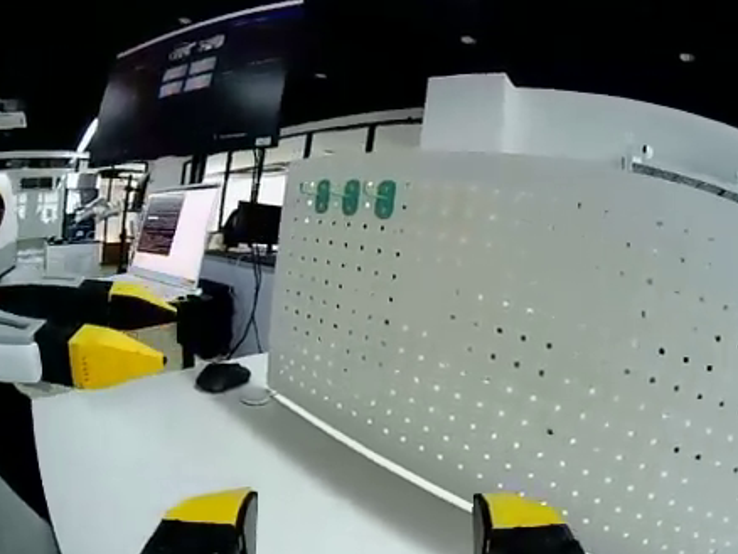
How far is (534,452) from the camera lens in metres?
0.28

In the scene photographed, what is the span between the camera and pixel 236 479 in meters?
0.33

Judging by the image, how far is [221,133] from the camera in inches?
24.39

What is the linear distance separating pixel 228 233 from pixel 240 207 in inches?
11.75

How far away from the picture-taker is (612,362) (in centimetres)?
24.5

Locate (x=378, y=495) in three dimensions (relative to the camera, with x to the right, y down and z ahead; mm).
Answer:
(12, 238, 337)

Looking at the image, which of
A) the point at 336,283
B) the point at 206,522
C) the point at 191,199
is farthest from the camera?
the point at 191,199

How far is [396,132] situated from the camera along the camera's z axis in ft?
13.31

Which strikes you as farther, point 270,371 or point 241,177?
point 241,177

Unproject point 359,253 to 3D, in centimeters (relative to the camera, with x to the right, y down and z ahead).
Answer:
(-1.1, -2.8, 42.1)

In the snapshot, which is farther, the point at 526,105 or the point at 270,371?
the point at 526,105

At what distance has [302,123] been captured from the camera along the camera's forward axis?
4.75m

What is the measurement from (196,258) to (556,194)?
685mm

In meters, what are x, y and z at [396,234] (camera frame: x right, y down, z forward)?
(0.030, -0.046, 0.388)

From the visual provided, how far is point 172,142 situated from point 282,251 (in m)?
0.41

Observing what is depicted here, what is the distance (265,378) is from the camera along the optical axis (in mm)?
601

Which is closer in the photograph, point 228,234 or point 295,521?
point 295,521

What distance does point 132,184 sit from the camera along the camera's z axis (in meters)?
3.34

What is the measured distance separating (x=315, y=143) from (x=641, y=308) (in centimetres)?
501.9

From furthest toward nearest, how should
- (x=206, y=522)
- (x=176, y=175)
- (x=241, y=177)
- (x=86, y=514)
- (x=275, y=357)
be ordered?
1. (x=241, y=177)
2. (x=176, y=175)
3. (x=275, y=357)
4. (x=86, y=514)
5. (x=206, y=522)

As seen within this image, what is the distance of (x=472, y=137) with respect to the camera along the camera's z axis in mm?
2754

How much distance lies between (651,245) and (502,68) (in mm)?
3012

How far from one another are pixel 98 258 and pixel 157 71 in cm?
374.7
